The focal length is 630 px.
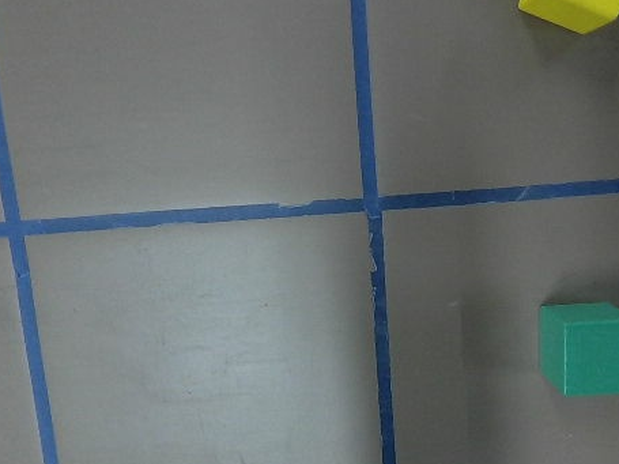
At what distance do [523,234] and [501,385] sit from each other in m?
0.110

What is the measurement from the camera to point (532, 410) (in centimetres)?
43.9

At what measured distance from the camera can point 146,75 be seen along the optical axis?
1.383 feet

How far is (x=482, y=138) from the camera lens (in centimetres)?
41.7

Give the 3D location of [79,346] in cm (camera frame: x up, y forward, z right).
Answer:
(-7.9, 44.6, -15.8)

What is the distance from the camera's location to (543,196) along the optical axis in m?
0.420

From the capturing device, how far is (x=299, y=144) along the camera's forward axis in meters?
0.423

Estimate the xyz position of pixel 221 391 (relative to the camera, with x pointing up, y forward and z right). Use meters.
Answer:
(-0.113, 0.446, -0.062)

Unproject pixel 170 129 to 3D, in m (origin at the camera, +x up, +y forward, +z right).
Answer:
(0.066, 0.425, -0.090)

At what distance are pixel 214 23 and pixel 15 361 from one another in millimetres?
266

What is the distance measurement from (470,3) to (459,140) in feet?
0.286

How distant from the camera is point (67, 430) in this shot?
45.4 cm

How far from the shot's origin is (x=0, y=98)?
42.7 cm

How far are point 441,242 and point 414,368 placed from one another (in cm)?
9.1

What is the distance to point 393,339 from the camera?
0.436m

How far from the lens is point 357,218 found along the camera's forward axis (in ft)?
1.402

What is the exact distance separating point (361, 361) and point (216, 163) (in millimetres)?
168

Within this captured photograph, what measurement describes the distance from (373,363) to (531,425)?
0.411 ft

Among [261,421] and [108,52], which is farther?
[261,421]

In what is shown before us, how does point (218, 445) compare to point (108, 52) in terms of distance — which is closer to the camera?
point (108, 52)

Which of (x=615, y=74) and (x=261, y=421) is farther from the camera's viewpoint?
(x=261, y=421)
